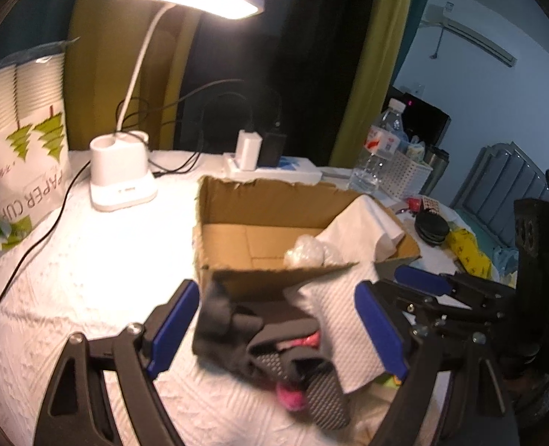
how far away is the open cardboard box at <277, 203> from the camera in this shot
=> ~29.1 cm
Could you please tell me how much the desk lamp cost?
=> I'm sorry, but the photo doesn't show what the lamp cost.
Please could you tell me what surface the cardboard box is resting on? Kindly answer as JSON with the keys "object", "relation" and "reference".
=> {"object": "cardboard box", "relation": "on", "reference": "white-covered table"}
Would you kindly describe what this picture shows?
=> A robot's gripper with black and blue fingers reaches toward dark and white fabric items in front of an open cardboard box on a white-covered table, with a lamp, cables and a plastic bottle nearby.
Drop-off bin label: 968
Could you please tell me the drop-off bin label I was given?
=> It is 968.
